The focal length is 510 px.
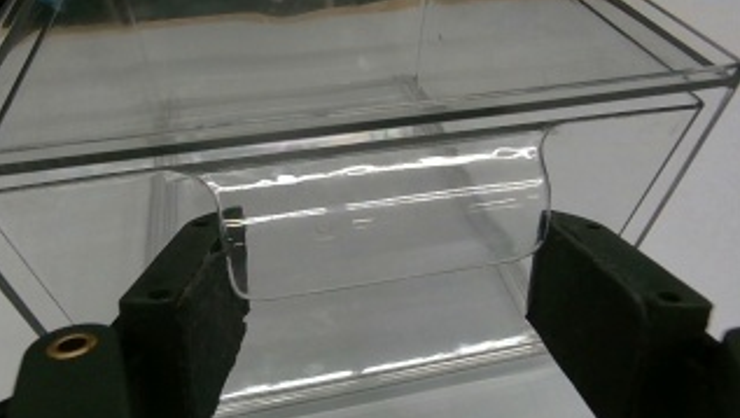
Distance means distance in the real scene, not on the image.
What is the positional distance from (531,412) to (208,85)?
0.23 meters

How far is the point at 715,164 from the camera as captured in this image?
0.892 ft

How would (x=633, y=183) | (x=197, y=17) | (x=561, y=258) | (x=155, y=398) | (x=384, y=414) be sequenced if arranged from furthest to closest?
(x=197, y=17), (x=384, y=414), (x=633, y=183), (x=561, y=258), (x=155, y=398)

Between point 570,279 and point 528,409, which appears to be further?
point 528,409

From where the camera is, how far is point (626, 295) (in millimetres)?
74

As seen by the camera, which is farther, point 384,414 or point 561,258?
point 384,414

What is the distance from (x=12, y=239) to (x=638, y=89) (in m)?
0.11

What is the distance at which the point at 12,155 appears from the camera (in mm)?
80

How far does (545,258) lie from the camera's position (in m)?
0.10

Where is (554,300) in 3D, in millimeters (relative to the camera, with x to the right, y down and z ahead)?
(33, 16, 93)

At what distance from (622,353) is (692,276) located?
0.17 meters

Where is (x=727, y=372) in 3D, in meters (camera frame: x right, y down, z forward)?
(0.043, 0.020, 0.064)

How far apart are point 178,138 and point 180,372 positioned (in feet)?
0.11

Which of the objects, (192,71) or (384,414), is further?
(192,71)

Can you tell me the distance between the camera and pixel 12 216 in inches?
3.36

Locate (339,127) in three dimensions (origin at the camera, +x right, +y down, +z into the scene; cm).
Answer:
(-0.5, -1.3, 7.8)

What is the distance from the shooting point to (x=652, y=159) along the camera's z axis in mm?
104

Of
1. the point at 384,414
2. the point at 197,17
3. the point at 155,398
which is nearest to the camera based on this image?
the point at 155,398

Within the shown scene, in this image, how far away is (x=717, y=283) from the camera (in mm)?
215

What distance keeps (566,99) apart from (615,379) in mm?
45

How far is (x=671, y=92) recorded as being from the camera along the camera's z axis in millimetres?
104

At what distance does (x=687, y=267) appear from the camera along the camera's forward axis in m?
0.22

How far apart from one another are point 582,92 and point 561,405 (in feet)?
0.42
